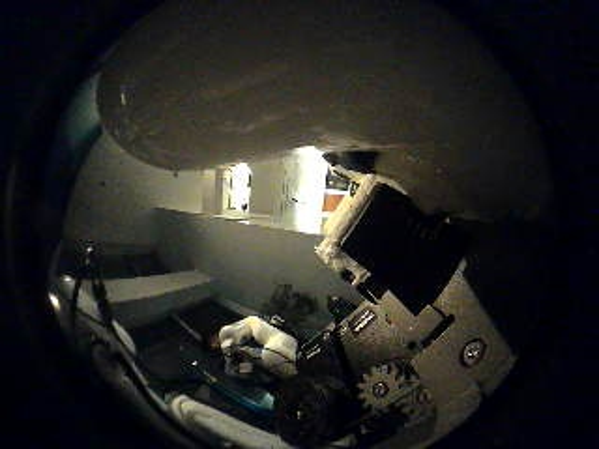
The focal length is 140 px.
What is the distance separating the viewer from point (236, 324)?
1.475 feet

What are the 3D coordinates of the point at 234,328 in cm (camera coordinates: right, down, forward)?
(-24.2, 39.7, 41.6)

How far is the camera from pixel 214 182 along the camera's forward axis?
8.258 feet

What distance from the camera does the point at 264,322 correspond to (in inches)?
18.60

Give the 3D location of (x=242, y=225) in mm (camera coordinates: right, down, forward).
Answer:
(-950, 67, 2243)

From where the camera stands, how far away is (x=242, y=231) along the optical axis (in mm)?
2246

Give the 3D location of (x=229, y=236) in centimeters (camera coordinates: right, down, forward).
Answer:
(-123.1, 26.6, 230.9)

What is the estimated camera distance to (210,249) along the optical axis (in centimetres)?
242.9

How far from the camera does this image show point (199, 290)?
2.244 metres

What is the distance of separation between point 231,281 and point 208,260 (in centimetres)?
63.5

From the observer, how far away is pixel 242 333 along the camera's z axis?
1.349 ft

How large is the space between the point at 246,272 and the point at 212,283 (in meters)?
1.025

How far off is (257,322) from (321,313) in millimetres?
1938

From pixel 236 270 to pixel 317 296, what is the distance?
4.759 feet

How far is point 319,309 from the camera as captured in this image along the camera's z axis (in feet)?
6.586

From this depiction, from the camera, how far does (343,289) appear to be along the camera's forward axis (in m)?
1.915

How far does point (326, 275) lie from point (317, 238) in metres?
0.569
